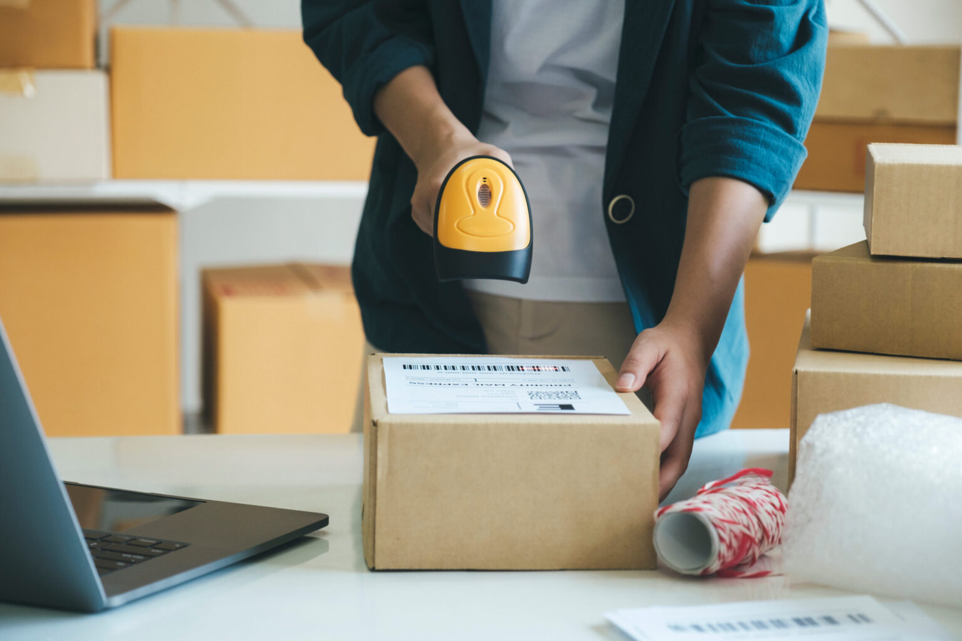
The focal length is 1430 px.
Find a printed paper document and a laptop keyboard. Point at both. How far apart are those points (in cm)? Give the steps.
Printed paper document: at (497, 385), depth ≈ 109.4 cm
Laptop keyboard: at (124, 549), depth ≈ 103.2 cm
Difference across the image ≈ 29.4 cm
Depth difference = 109.4 - 103.2 = 6.2 cm
Total distance = √(difference across the image² + depth difference²) = √(29.4² + 6.2²) = 30.0 cm
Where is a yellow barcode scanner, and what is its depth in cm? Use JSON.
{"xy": [482, 223], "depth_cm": 116.7}
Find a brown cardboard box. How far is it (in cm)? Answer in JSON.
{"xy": [509, 487], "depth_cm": 102.1}
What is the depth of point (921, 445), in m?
0.972
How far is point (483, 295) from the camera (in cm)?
155.4
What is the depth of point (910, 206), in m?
1.145
